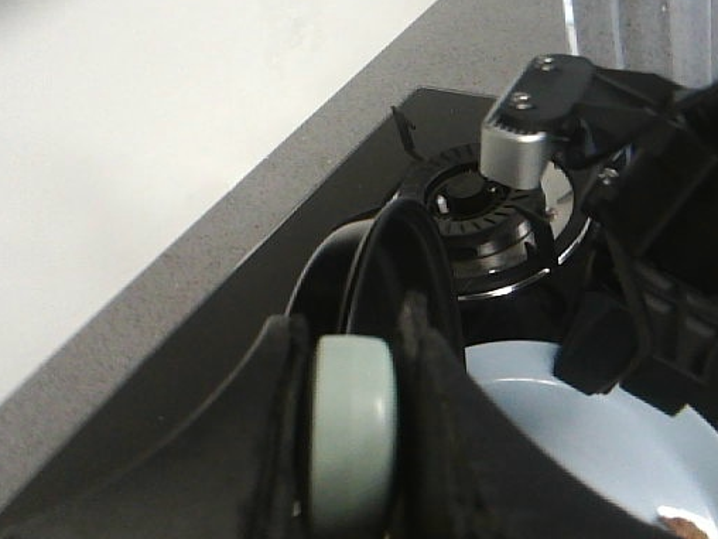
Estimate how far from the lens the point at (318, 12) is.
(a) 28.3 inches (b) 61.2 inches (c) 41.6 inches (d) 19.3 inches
(a)
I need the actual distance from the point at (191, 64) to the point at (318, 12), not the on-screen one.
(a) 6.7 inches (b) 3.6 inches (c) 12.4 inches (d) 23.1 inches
(a)
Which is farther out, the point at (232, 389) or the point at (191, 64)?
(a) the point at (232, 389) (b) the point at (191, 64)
(b)
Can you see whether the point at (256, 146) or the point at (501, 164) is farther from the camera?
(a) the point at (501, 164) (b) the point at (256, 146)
(b)
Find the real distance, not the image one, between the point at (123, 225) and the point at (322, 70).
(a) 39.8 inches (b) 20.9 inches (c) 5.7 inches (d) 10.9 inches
(d)
